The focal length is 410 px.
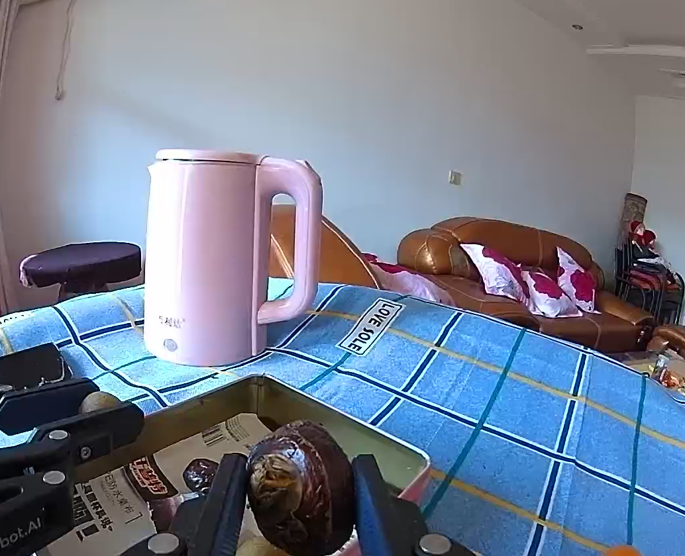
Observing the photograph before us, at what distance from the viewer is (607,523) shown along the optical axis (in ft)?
0.693

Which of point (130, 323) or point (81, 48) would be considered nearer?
point (130, 323)

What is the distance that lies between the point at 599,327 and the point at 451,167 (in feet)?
4.806

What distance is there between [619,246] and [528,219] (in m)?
1.291

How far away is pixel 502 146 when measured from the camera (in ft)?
9.344

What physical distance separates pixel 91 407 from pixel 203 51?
2.365 m

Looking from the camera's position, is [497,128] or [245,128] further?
[497,128]

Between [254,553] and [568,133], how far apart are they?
3.889m

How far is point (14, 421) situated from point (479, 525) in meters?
0.268

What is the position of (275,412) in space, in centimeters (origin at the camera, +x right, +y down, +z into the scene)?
(-5.0, 10.1, 29.3)

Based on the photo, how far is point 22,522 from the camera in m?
0.065

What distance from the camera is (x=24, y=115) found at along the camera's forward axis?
1.614m

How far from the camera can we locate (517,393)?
35.1 centimetres

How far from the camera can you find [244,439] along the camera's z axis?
27.3 cm

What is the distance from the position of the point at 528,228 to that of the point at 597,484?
293.1 centimetres

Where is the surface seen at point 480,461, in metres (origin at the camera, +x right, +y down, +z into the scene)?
(0.111, 0.136, 0.279)

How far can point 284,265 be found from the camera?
1.171 m

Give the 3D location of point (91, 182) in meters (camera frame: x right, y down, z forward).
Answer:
(-1.329, -0.591, 1.881)

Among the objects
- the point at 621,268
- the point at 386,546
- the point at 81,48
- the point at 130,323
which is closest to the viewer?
the point at 386,546

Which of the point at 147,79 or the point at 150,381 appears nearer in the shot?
the point at 150,381

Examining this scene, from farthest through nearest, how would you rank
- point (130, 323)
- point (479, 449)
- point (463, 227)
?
point (463, 227)
point (130, 323)
point (479, 449)

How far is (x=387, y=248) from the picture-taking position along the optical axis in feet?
8.746

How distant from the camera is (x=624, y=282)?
126.08 inches
